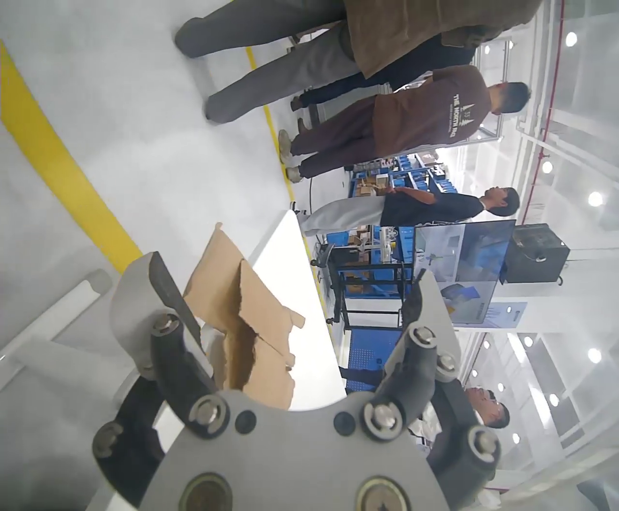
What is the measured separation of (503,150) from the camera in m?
4.226

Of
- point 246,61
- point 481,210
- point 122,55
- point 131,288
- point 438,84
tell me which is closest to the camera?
point 131,288

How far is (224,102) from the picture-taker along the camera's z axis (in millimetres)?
1030

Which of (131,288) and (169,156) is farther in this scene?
(169,156)

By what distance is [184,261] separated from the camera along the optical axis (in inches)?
37.12

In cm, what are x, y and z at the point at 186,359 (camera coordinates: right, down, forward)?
(-3.5, 3.2, 7.3)

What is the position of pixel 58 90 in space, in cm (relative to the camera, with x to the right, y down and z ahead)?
(-63.2, -45.0, 54.5)

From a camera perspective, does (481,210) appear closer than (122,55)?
No

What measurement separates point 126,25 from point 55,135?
50.6 cm

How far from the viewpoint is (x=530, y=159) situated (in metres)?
3.766

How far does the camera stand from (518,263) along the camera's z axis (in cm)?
288.7

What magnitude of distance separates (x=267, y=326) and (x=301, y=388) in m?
0.248

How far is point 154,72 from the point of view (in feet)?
2.703

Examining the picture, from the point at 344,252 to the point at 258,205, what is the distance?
1.438 meters

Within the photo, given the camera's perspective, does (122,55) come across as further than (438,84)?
No

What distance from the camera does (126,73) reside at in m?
0.723

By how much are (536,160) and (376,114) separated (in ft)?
14.575

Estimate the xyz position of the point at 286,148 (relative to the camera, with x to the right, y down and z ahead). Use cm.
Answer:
(-7.8, -89.5, 185.3)

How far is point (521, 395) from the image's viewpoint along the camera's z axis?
4.307m

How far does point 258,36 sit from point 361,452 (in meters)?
1.204

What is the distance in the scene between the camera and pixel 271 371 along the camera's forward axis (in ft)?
0.819

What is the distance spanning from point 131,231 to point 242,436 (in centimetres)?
87.8

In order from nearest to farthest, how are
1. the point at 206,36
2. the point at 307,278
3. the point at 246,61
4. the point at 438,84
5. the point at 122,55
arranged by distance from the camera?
1. the point at 307,278
2. the point at 122,55
3. the point at 206,36
4. the point at 438,84
5. the point at 246,61
